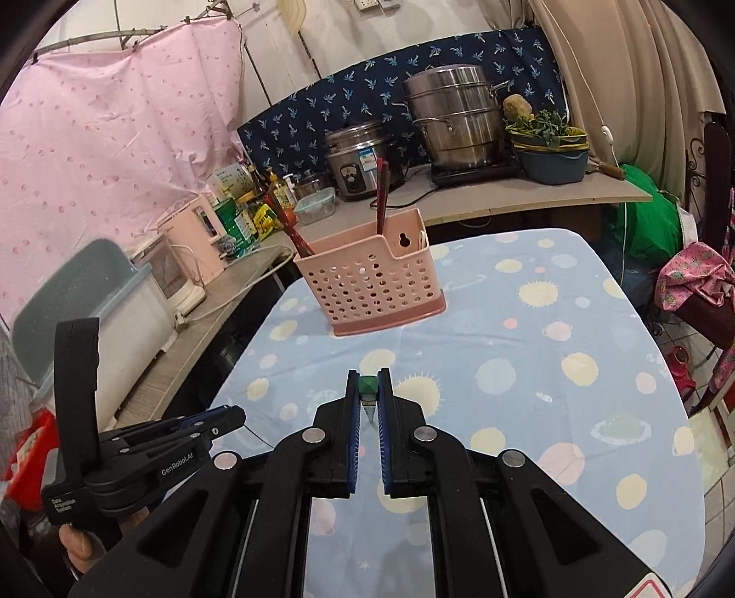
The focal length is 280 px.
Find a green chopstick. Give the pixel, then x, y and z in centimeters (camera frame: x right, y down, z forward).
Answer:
[367,385], at (-0.1, 3.3, 11.8)

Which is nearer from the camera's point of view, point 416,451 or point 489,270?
point 416,451

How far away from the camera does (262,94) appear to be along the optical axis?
1032mm

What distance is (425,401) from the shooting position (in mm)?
307

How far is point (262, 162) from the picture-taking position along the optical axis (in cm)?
120.1

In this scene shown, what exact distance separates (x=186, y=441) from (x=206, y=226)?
81.4 cm

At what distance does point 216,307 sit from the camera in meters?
0.588

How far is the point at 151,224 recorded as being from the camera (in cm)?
71.3

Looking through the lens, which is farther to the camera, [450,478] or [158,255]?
[158,255]

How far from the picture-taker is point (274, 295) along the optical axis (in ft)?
2.765

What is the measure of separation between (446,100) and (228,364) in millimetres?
931

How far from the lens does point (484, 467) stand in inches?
2.64

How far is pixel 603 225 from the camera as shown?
0.624 meters

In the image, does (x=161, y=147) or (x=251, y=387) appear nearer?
(x=251, y=387)

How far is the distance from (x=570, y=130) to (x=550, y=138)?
11.2cm

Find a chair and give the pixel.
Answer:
(710, 322)

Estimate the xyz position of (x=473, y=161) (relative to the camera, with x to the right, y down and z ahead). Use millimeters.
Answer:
(304, -429, 710)

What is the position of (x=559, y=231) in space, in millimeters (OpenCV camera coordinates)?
(392, -161, 477)

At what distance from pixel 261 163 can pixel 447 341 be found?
1301 millimetres
